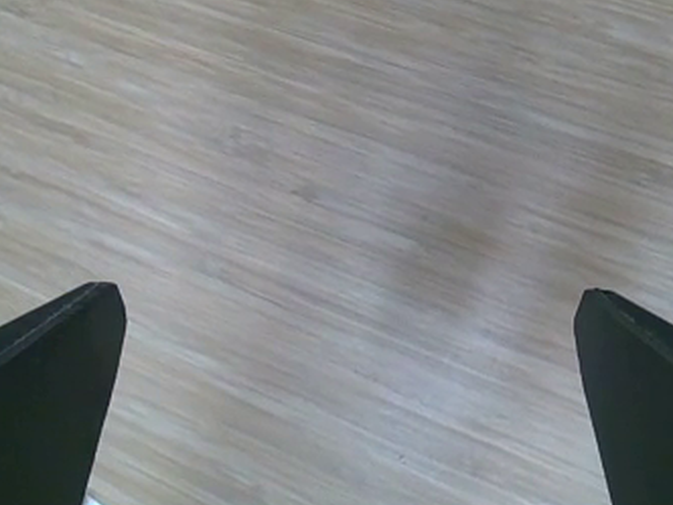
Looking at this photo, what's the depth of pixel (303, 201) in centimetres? Approximately 28.9 cm.
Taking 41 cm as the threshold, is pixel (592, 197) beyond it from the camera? No.
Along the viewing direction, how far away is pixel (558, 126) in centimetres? Approximately 25.9 cm.
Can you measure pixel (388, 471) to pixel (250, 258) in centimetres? Approximately 9.2 cm.
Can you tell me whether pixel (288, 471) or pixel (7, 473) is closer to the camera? Pixel (7, 473).
